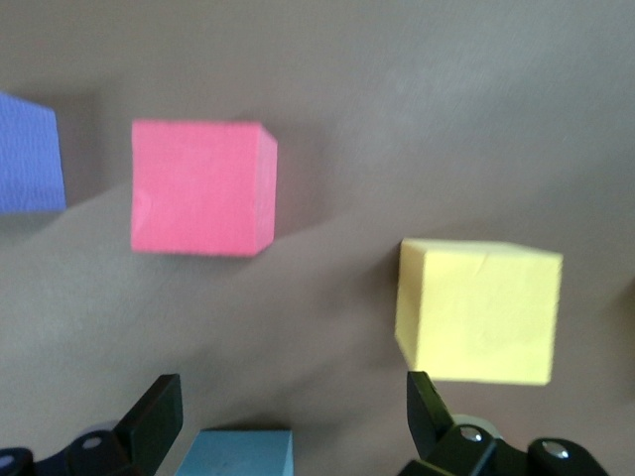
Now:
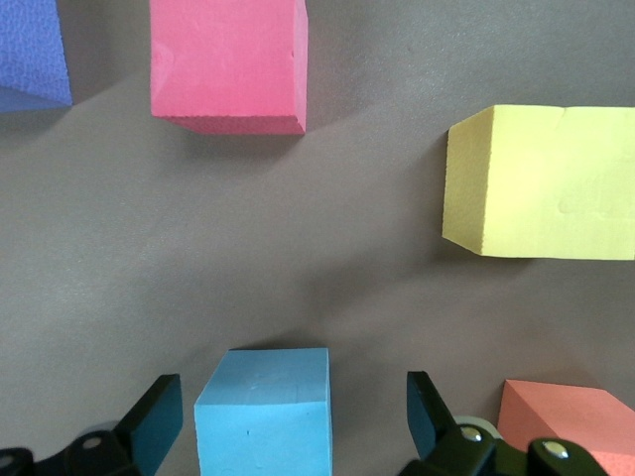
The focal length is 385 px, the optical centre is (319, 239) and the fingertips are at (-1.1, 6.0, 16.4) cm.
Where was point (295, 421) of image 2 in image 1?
out of view
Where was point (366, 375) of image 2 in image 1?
[326, 455]
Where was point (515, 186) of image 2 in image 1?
[444, 320]
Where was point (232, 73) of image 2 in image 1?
[201, 218]
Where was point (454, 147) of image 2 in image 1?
[403, 262]
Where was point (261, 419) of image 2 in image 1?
out of view
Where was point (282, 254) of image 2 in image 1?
[251, 346]
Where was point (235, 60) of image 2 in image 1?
[204, 207]
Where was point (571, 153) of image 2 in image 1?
[491, 293]
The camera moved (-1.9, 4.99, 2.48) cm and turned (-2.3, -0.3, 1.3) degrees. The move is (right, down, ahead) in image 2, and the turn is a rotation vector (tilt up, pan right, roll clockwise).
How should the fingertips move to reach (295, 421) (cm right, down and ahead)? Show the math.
Same point in image 1: out of view, so can't triangulate
Depth ≈ 17.2 cm
Right of the camera = (x - centre x) * depth / focal length = (295 - 319) * 17.2 / 385 = -1.1 cm
Down from the camera = (y - centre y) * depth / focal length = (421 - 239) * 17.2 / 385 = 8.1 cm
From the fingertips = (right, down, depth) - fingertips = (-1.1, 8.1, 17.2) - (-1.1, 6.0, 16.4) = (0.0, 2.1, 0.8) cm
If I closed now, would that point be between the fingertips? no
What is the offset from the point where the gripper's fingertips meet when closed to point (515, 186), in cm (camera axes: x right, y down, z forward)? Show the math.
Same point in image 1: (444, 320)
Lens distortion: small
Corrected for the turn = (444, 320) rotated by (2.3, 0.3, -1.3) degrees = (447, 301)
Disparity in y = 301 - 186 = 115 px
Pixels from centre = 301 - 239 = 62 px
Depth = (focal length * move down - pixels from centre * move ahead) / disparity = (385 * 4.99 - 62 * 2.48) / 115 = (1921.15 - 153.76) / 115 = 1767.39 / 115 = 15.4 cm
Right of the camera = (x - centre x) * depth / focal length = (515 - 319) * 15.4 / 385 = 7.8 cm
Down from the camera = (y - centre y) * depth / focal length = (186 - 239) * 15.4 / 385 = -2.1 cm
From the fingertips = (right, down, depth) - fingertips = (7.8, -2.1, 15.4) - (-1.1, 6.0, 16.4) = (8.9, -8.1, -1.0) cm
If I closed now, would that point be between the fingertips? no
